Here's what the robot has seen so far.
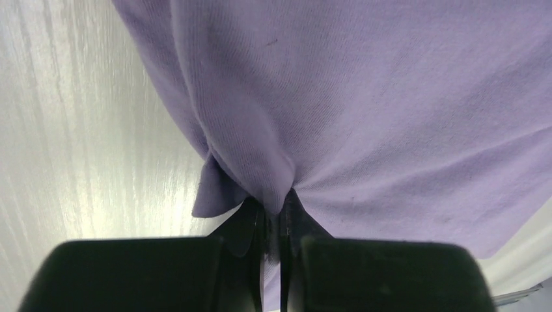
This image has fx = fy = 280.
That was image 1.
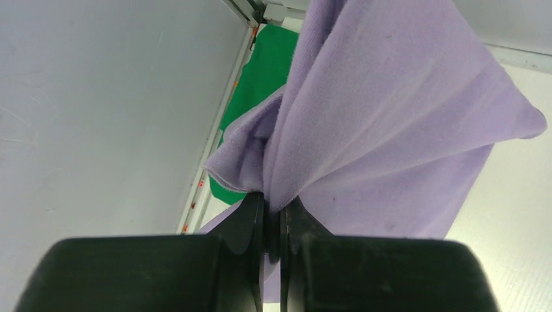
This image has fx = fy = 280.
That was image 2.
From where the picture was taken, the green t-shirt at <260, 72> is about 35.3 cm away.
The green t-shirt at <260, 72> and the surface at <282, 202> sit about 27.1 cm from each other.
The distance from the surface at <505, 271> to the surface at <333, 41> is 30.0 cm.
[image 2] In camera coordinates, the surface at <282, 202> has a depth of 11.4 cm.
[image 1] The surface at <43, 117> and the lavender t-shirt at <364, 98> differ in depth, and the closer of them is the surface at <43, 117>.
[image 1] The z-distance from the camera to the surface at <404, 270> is 3.2 cm.
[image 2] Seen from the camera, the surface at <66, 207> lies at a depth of 27.7 cm.
